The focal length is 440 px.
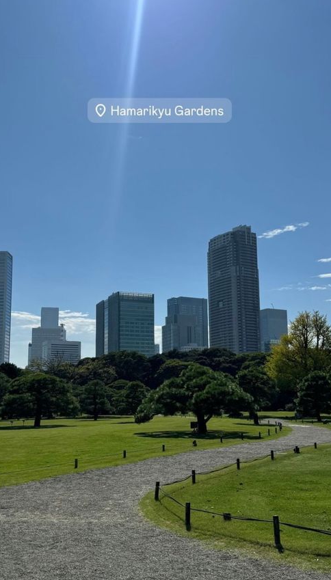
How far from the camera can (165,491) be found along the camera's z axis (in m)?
19.7

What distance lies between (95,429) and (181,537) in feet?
118

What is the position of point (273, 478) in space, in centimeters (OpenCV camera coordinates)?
(545, 960, 2190)

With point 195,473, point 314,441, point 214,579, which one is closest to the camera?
point 214,579

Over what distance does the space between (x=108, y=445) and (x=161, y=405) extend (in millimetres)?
10002

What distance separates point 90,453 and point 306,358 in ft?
181

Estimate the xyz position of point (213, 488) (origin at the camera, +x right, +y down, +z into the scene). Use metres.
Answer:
(2.24, 9.32, 20.18)

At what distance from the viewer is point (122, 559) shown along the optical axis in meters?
11.8

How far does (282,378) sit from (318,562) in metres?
68.5

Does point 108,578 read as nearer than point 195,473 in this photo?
Yes

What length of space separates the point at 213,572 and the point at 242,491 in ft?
29.5

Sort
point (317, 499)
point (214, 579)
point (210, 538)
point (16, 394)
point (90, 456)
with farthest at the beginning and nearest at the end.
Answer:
point (16, 394)
point (90, 456)
point (317, 499)
point (210, 538)
point (214, 579)

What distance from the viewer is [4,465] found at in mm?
26843

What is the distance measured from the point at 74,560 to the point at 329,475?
1524cm

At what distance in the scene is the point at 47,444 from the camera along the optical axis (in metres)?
36.1

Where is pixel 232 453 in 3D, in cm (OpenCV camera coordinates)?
(481, 1185, 3121)

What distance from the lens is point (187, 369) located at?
46.7 m

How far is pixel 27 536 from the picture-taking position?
1387cm

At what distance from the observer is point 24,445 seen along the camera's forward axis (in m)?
36.1

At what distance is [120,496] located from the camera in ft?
62.6

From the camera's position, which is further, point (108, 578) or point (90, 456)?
point (90, 456)

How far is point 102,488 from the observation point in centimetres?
2081

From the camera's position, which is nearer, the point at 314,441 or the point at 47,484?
the point at 47,484
